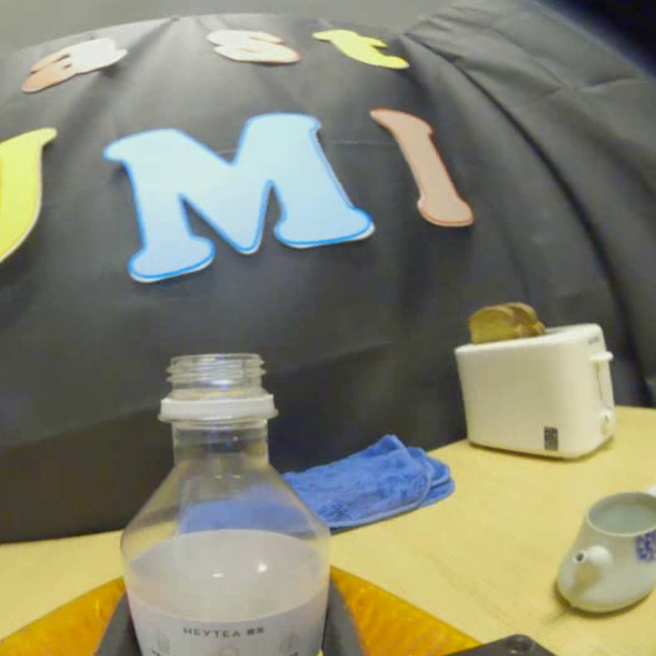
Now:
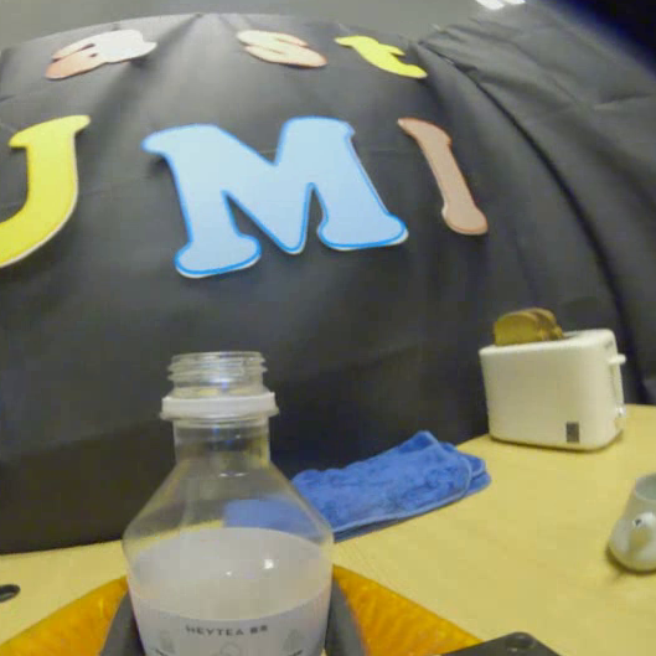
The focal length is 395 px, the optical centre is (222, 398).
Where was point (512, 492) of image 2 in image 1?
[480, 503]
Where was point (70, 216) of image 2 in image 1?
[33, 227]
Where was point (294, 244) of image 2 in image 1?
[249, 244]
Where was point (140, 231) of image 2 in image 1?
[100, 238]
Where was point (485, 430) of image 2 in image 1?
[463, 435]
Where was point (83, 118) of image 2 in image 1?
[51, 130]
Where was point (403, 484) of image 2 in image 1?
[353, 491]
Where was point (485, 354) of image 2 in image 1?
[461, 352]
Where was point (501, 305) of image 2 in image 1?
[481, 301]
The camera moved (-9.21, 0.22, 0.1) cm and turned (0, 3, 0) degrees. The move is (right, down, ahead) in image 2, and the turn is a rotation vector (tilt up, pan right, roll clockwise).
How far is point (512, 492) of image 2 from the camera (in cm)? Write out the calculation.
Match in image 1: (480, 503)
Lens distortion: too large to triangulate
Depth by eye ≈ 38.8 cm
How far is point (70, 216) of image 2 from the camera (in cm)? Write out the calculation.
Match in image 1: (33, 227)
Lens distortion: too large to triangulate
Depth by eye ≈ 49.9 cm
